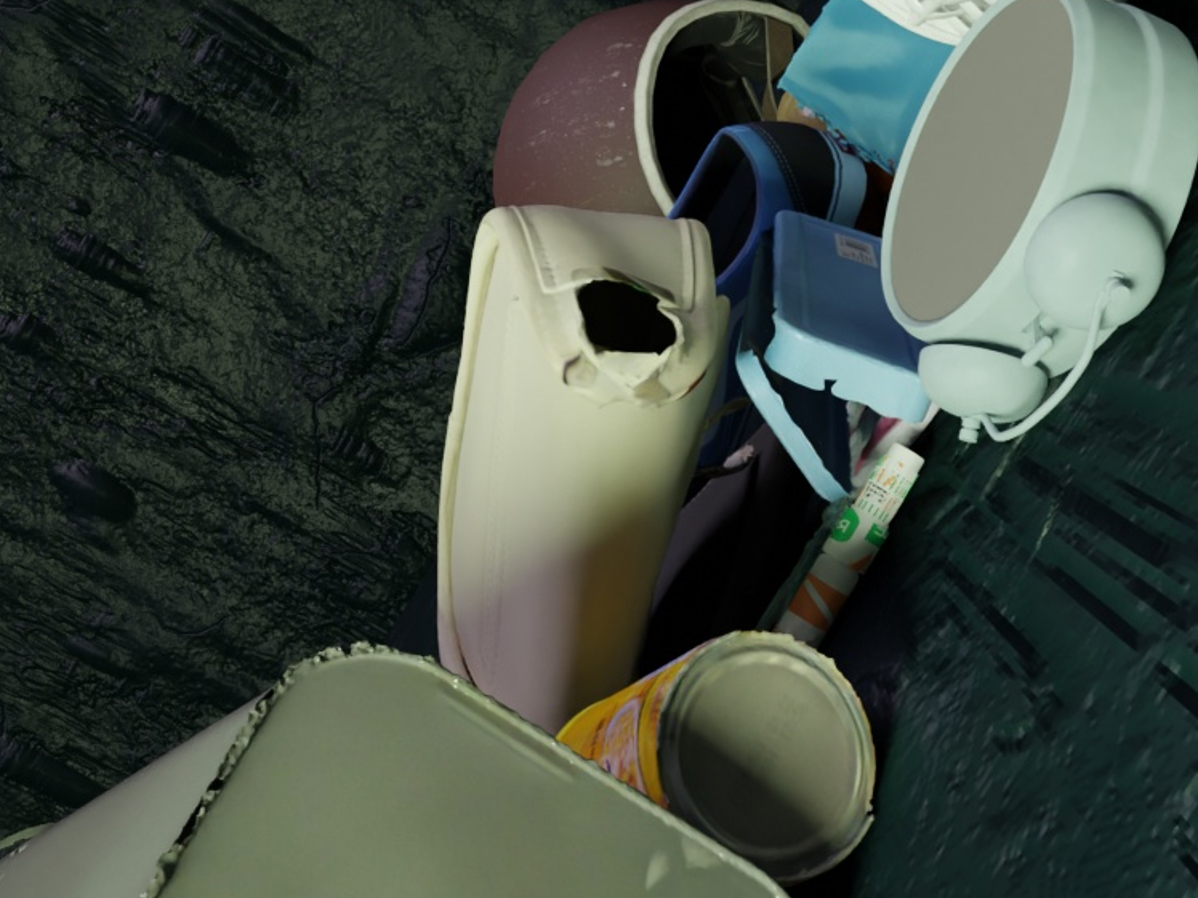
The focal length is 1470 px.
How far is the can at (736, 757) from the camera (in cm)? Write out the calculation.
Opposite edges: (589, 705), (839, 864)
Physical size: about 8.5 cm
Size in the image = sqrt((839 - 589)^2 + (864 - 705)^2) = 296 px
Depth = focal length * physical size / size in the image = 1470 * 8.5 / 296 = 42.2 cm
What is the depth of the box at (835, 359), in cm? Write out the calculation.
Opposite edges: (760, 249), (852, 487)
Physical size: about 10.0 cm
Size in the image = sqrt((852 - 760)^2 + (487 - 249)^2) = 255 px
Depth = focal length * physical size / size in the image = 1470 * 10.0 / 255 = 57.6 cm
